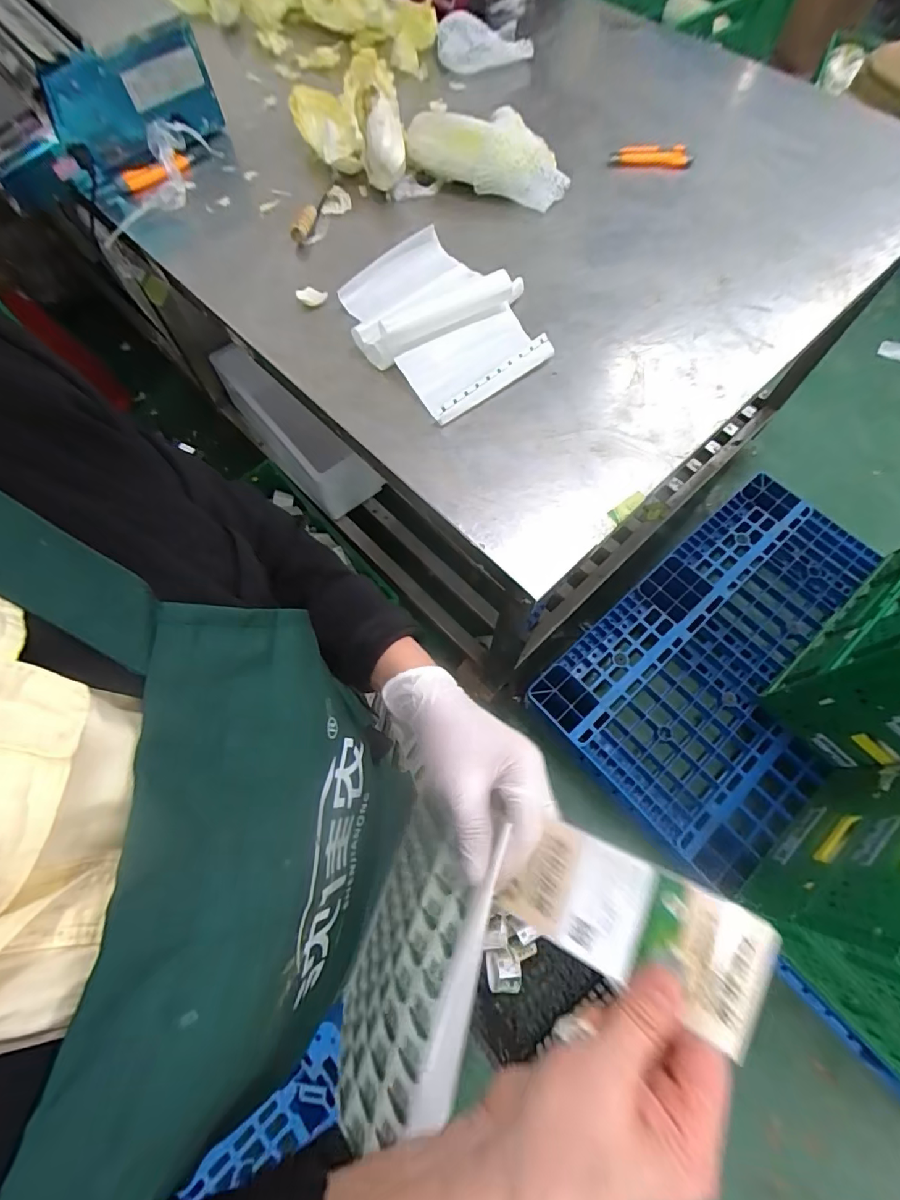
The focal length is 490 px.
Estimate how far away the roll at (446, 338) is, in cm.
74.8
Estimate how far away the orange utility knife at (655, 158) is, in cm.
87.8
